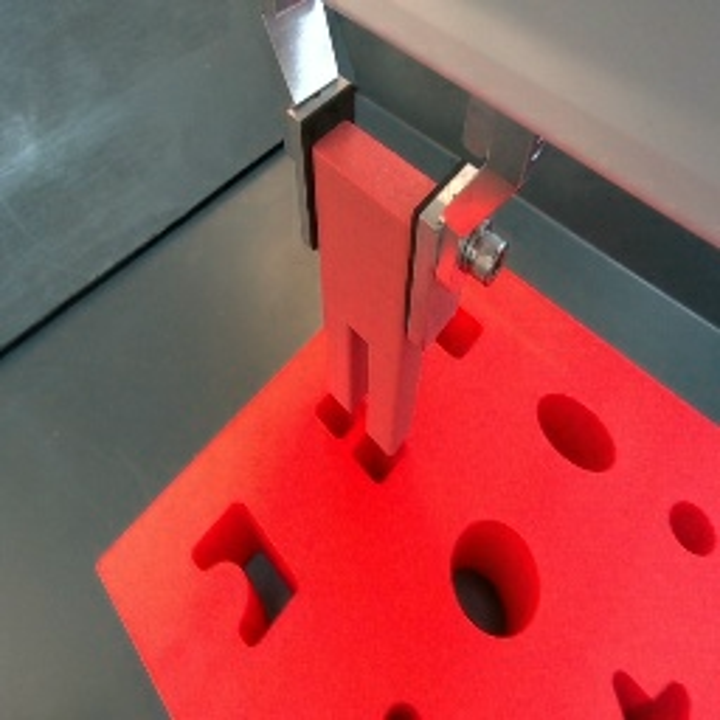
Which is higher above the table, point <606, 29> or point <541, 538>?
point <606, 29>
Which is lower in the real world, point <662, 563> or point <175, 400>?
point <175, 400>
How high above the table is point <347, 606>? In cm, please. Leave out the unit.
5.0
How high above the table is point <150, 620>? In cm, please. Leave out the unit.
5.1
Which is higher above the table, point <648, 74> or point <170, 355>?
point <648, 74>
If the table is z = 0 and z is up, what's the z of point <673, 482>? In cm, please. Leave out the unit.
5.1
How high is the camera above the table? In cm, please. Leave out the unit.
23.1
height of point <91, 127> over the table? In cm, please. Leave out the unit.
5.2
